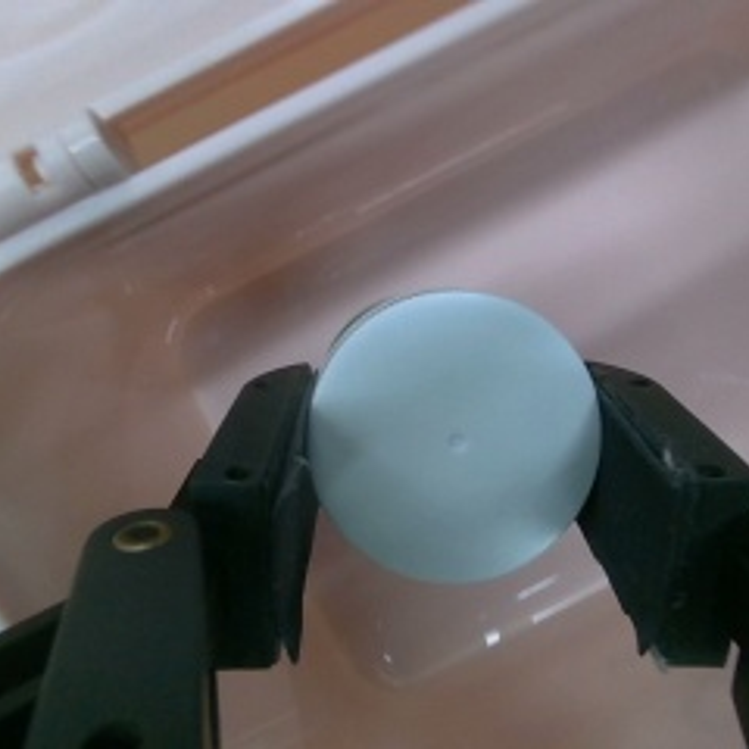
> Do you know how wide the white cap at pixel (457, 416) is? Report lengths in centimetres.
3.9 cm.
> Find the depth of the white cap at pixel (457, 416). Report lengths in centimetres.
9.1 cm.
